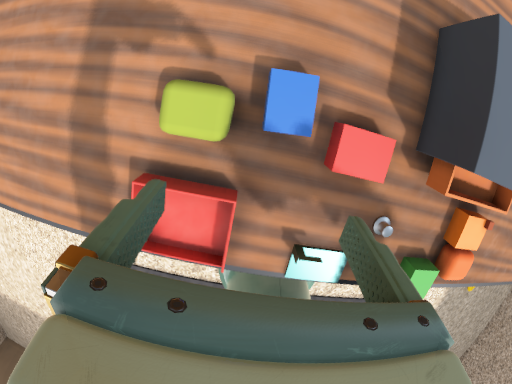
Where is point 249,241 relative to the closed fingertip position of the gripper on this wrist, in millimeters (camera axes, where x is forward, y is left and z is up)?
(294, 12, -74)

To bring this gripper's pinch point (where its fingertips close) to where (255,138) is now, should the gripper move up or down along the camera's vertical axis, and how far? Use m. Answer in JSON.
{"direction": "up", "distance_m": 0.094}

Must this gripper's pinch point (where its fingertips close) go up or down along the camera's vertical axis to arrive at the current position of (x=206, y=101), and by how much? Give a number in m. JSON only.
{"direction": "up", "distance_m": 0.129}

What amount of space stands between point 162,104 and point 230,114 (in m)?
0.094

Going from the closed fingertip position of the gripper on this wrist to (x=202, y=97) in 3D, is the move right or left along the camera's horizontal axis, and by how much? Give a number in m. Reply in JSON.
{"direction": "left", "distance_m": 0.070}

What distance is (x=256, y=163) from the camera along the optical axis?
1.314 ft

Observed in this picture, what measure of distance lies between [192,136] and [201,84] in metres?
0.071

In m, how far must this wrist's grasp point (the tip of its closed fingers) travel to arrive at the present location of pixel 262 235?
0.297

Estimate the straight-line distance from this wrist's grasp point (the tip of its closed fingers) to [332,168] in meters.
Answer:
0.239

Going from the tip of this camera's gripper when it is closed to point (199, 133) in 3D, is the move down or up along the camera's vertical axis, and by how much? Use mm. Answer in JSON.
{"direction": "up", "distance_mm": 90}

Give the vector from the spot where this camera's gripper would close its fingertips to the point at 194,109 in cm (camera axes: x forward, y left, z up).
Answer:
(16.6, 8.1, 12.0)

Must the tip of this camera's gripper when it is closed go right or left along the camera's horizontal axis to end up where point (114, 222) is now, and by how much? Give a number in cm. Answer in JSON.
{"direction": "left", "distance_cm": 6.0}

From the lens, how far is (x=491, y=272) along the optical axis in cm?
51.7

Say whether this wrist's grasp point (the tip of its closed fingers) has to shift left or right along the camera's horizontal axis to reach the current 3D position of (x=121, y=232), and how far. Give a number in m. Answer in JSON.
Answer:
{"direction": "left", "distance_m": 0.054}

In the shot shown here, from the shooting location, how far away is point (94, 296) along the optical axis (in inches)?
1.93

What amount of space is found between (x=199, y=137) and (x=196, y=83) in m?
0.073

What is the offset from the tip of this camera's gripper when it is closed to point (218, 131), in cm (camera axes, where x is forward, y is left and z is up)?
(17.8, 5.0, 9.2)

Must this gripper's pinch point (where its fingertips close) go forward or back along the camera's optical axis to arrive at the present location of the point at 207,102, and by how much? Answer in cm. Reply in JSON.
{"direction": "forward", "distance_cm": 16.3}

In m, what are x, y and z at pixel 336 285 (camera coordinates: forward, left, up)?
(1.481, -0.499, -0.579)

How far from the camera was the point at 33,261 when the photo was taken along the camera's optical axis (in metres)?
1.412
